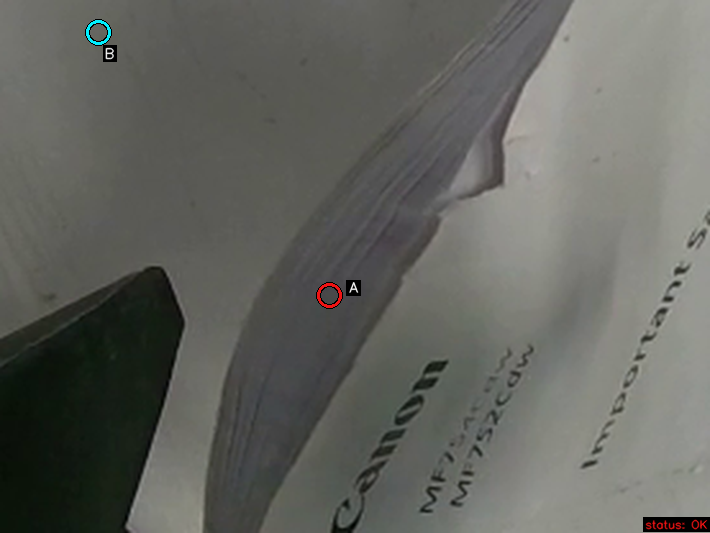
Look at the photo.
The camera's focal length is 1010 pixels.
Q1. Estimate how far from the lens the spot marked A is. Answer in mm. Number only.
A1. 129

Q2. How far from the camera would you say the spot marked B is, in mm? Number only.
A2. 248

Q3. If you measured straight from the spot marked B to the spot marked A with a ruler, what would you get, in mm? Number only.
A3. 146

